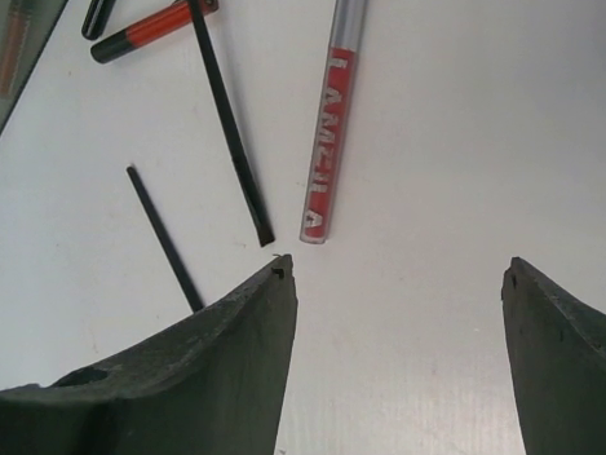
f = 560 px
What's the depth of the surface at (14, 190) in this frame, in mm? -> 475 mm.
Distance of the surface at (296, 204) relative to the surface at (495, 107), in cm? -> The distance is about 11.5 cm.
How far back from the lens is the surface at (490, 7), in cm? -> About 21.9 cm.
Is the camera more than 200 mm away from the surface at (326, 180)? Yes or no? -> Yes
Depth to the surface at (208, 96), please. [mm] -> I'd estimate 331 mm.
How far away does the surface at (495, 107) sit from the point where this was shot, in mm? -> I'd say 220 mm.
